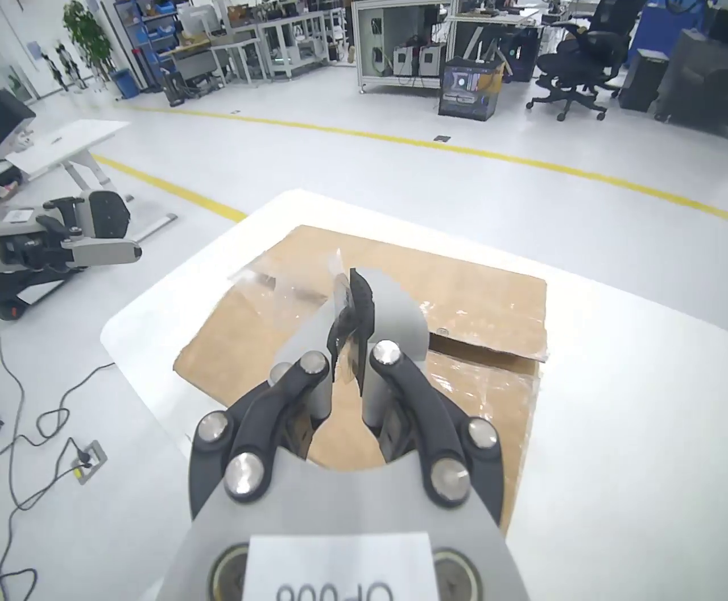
As for the spot at column 153, row 105 and the spot at column 190, row 319, the farther away is the spot at column 153, row 105.
Comparing how far the spot at column 226, row 88 and the spot at column 417, row 81 are from the camera, the farther is the spot at column 226, row 88.
Seen from the camera, the spot at column 288, row 208 lies at a depth of 72cm.
The camera is separated from the spot at column 127, row 543 by 72cm.
The segment joining the spot at column 190, row 319 and the spot at column 288, row 208 has a length of 37cm.
The spot at column 190, row 134 has a depth from the camera of 300cm.
The real-world distance between the spot at column 153, row 105 and the spot at column 127, row 543 is approximately 560cm.
